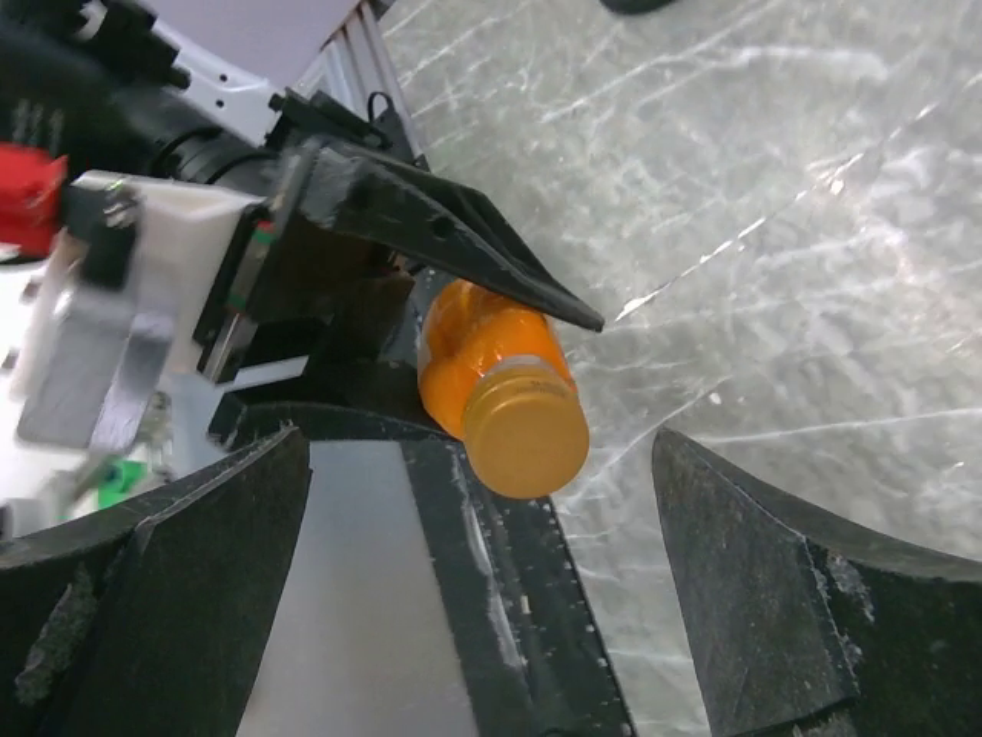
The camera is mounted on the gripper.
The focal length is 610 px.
**Would you say my fingertips are to the right of the cap at (527, 433)? Yes or no?**
No.

**Would the fingertips undershoot the stubby orange plastic bottle if the gripper advanced 100 millimeters? Yes or no?**
No.

**Is the axis the gripper points along within 50 millimeters of the stubby orange plastic bottle? Yes or no?**
Yes.

